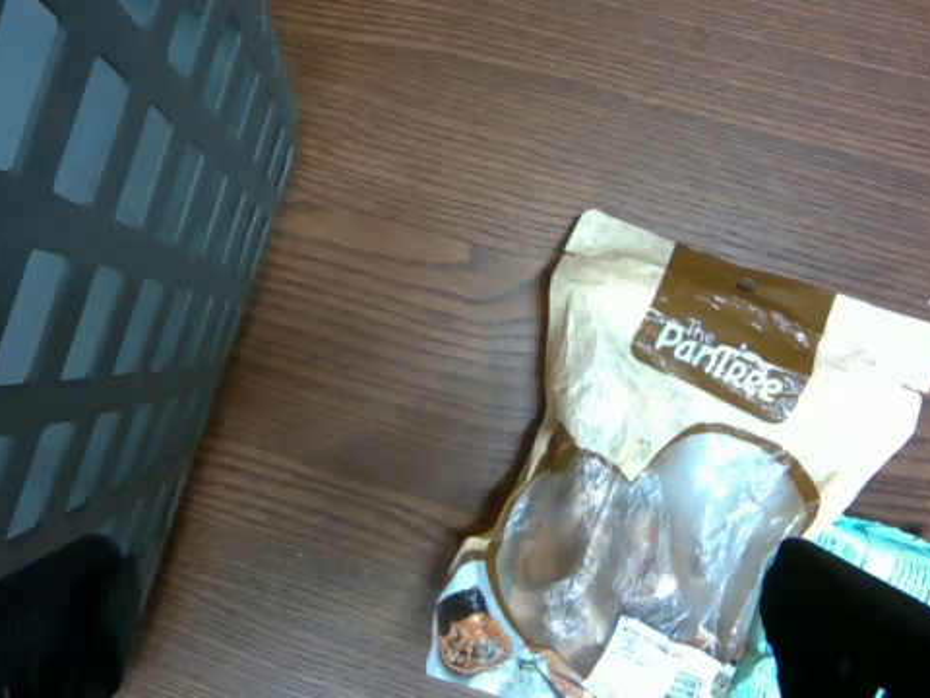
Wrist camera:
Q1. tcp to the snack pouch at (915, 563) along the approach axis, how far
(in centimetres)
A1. 12.6

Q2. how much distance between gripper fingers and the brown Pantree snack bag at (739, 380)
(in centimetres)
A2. 21.2

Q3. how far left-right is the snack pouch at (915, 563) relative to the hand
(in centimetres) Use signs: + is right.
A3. 20.6

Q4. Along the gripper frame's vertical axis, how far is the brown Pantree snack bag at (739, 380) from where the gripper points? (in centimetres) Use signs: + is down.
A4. 5.4

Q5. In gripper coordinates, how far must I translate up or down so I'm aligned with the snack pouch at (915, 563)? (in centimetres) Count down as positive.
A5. 12.4

